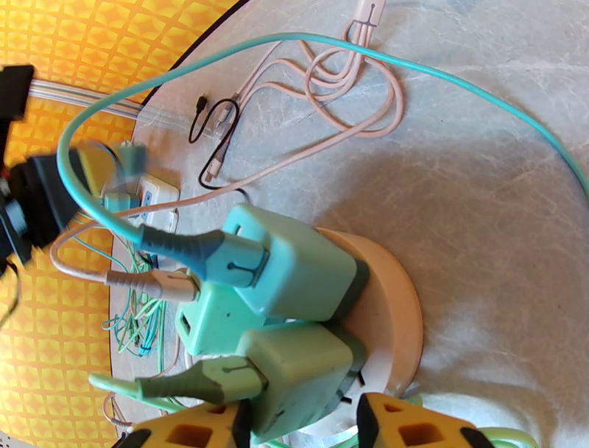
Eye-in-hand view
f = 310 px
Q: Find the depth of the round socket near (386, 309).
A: Close to 11.0 centimeters.
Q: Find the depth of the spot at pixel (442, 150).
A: Close to 13.0 centimeters.
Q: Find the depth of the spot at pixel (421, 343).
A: Close to 12.4 centimeters.
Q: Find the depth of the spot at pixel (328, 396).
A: Close to 9.8 centimeters.
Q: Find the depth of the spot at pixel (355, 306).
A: Close to 11.9 centimeters.
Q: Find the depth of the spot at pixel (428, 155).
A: Close to 13.4 centimeters.
